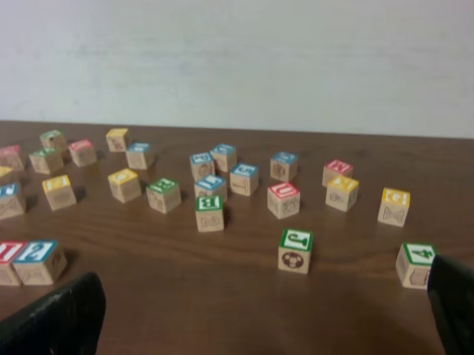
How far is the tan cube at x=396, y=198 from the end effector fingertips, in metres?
0.323

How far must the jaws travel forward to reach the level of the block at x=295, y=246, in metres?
0.181

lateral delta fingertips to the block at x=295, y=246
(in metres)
right by 0.036

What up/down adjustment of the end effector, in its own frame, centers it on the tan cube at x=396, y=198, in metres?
down by 0.108

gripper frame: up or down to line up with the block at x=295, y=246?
down

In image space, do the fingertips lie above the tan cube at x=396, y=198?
no

